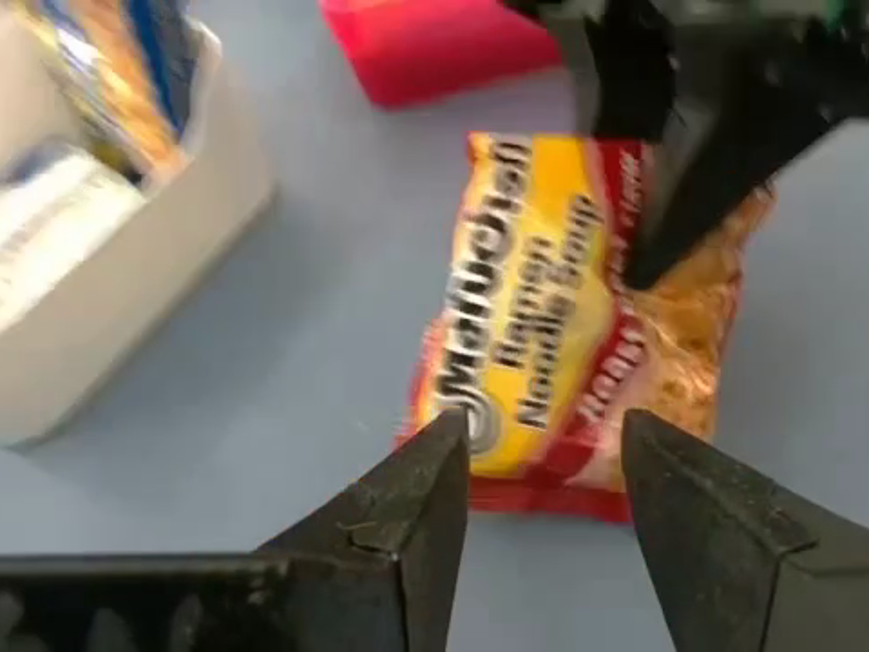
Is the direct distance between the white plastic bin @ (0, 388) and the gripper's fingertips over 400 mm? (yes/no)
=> No
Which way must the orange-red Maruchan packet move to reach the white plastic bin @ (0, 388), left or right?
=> left
